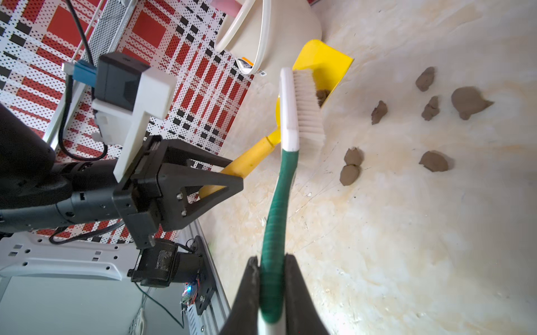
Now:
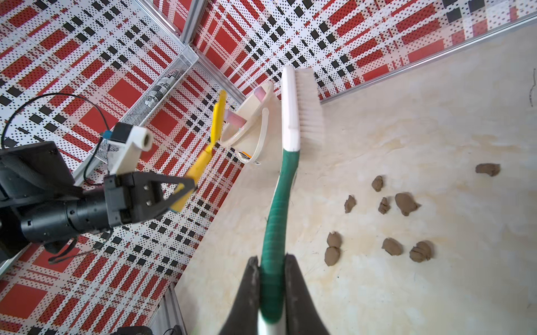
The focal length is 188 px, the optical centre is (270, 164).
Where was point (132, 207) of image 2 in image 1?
moved
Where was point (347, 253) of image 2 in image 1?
[369, 171]
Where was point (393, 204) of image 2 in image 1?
[446, 105]
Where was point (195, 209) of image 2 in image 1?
[203, 135]
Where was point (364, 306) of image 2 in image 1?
[385, 228]
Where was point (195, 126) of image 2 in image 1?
[188, 33]
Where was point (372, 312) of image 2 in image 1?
[394, 234]
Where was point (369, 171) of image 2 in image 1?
[413, 65]
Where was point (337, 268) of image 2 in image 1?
[355, 188]
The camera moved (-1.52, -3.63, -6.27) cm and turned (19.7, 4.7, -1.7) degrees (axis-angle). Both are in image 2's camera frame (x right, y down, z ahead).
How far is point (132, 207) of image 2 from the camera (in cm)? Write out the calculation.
Same point in image 1: it moved, so can't triangulate
Depth by eye ≈ 26.1 cm
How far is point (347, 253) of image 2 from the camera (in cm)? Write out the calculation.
Same point in image 1: (369, 171)
Lens distortion: small, but non-square pixels can throw off triangulation
Depth by eye ≈ 29.7 cm
